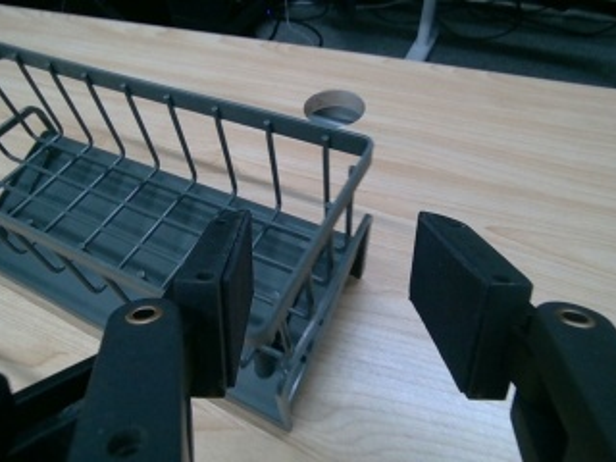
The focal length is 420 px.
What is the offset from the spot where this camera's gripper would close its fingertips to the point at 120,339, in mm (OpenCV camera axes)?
(-35, 10, -50)

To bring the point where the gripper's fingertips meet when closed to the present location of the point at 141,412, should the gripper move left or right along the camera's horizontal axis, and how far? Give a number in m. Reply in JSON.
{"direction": "left", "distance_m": 0.026}

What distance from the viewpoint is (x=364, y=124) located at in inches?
12.89

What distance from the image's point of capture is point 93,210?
25.8cm

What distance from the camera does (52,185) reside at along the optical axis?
27.3cm

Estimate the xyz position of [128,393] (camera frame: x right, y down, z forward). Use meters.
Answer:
(-0.023, 0.021, 0.052)

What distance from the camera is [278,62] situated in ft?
1.275

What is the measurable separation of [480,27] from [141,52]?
159.8 cm

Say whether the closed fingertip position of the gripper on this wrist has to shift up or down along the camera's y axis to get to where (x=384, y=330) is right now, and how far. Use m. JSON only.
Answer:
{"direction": "down", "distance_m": 0.046}

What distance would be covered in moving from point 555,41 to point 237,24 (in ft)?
3.813

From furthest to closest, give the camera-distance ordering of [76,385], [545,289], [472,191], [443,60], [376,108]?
[443,60]
[376,108]
[472,191]
[545,289]
[76,385]

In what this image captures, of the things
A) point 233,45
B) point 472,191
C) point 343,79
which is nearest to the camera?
point 472,191

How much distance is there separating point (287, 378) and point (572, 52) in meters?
1.784

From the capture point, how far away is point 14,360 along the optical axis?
223 millimetres

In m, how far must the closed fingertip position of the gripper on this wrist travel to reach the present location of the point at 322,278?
0.094

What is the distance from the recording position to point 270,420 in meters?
0.187

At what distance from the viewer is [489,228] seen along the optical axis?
10.23 inches

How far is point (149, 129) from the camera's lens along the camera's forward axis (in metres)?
0.339

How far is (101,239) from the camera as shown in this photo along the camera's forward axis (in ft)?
0.799

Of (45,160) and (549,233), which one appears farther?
(45,160)

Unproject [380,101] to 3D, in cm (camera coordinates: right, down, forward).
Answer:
(5.9, -10.7, 34.4)

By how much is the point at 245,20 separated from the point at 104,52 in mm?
1058

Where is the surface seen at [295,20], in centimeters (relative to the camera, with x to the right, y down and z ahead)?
(-5.3, -88.2, 174.2)

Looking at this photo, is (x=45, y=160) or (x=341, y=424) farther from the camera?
(x=45, y=160)

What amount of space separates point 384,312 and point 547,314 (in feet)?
0.535

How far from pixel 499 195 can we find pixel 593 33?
1753 mm
